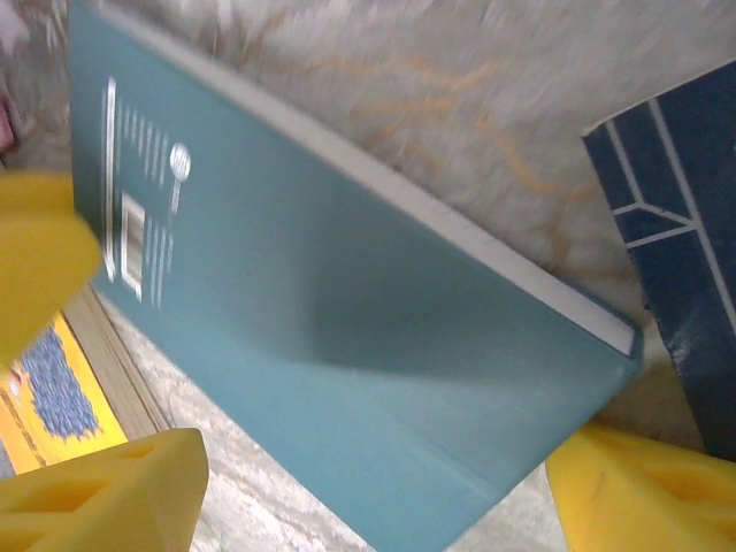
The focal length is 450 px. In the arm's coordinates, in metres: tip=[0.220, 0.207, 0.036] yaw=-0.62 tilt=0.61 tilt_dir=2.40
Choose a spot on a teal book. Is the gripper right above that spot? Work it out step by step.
Teal book: pixel (397, 355)
Going straight down, the gripper lands at: (391, 428)
Offset right in the picture: about 0.002 m
Offset up in the picture: about 0.020 m
Picture right, in the arm's axes = (cos(yaw), sin(yaw)) = (cos(-0.62), sin(-0.62)) = (0.814, -0.581)
Picture up, in the arm's axes = (-sin(yaw), cos(yaw)) = (0.581, 0.814)
Move = offset right * picture right + offset up * picture up = 0.002 * (0.814, -0.581) + 0.020 * (0.581, 0.814) = (0.013, 0.015) m
New position = tip + move = (0.220, 0.207) + (0.013, 0.015) = (0.233, 0.222) m
Length of the move = sqrt(0.013^2 + 0.015^2) = 0.01985 m
Lined up (within 0.02 m)? 0.01985 < 0.02, so yes
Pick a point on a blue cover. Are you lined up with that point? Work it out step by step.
Blue cover: pixel (662, 155)
Going straight down, the gripper lands at: (391, 428)
Offset right in the picture: about 0.039 m
Offset up in the picture: about 0.060 m
Picture right, in the arm's axes = (cos(yaw), sin(yaw)) = (cos(-0.62), sin(-0.62)) = (0.814, -0.581)
Picture up, in the arm's axes = (-sin(yaw), cos(yaw)) = (0.581, 0.814)
Move = offset right * picture right + offset up * picture up = 0.039 * (0.814, -0.581) + 0.060 * (0.581, 0.814) = (0.067, 0.026) m
New position = tip + move = (0.220, 0.207) + (0.067, 0.026) = (0.287, 0.233) m
Length of the move = sqrt(0.067^2 + 0.026^2) = 0.072 m
Lined up (within 0.02 m)? 0.072 >= 0.02, so no
